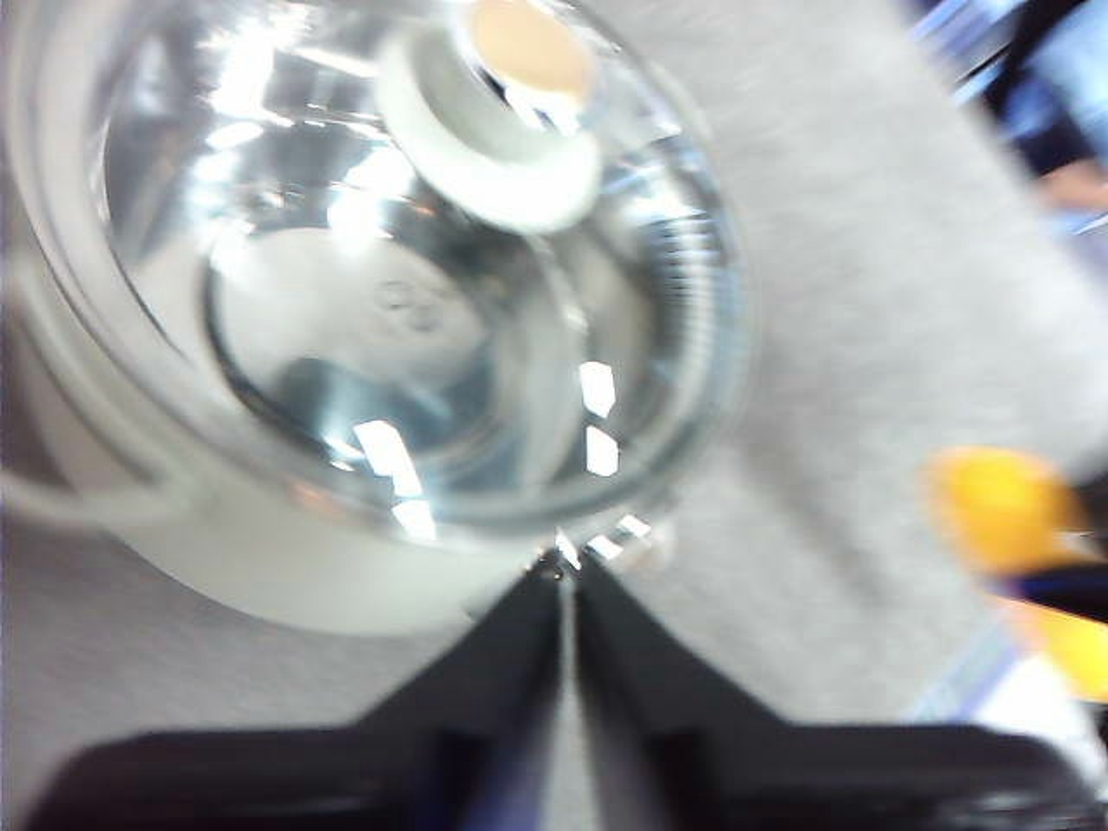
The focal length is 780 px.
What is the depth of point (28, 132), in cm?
19.9
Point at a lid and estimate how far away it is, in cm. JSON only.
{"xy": [418, 267], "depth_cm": 38.5}
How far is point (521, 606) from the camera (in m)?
0.107
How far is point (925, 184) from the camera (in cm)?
70.6
